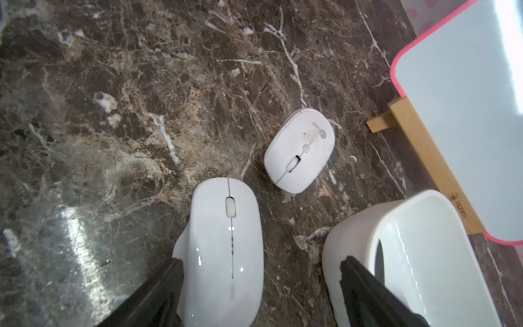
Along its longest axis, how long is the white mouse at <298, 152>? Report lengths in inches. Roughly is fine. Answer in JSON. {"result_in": 4}
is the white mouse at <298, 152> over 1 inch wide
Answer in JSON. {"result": true}
